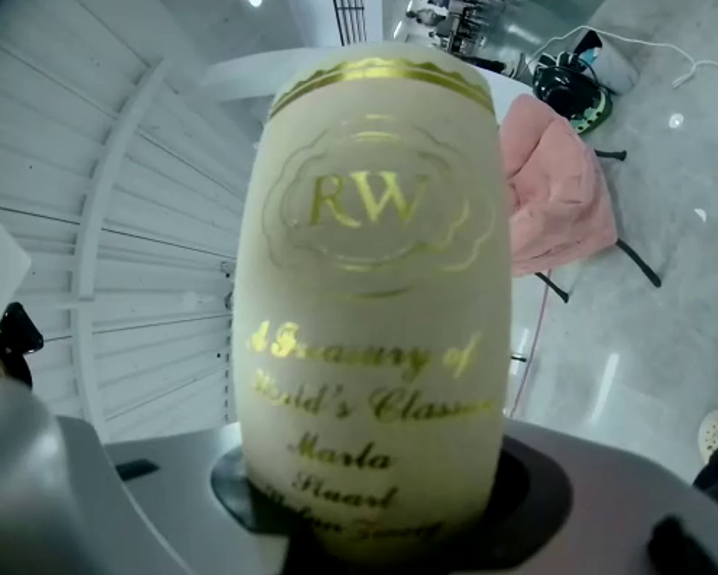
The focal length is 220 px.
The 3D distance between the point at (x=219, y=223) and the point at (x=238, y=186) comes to 0.54 m.
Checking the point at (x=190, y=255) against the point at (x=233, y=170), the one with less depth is the point at (x=190, y=255).
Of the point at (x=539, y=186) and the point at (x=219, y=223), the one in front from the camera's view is the point at (x=539, y=186).
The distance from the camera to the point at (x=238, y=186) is 2.47 m.
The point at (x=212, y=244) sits 2.29 m from the camera.
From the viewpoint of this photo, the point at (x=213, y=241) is 2.30 m away.
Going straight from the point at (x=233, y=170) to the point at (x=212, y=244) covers 0.91 m.
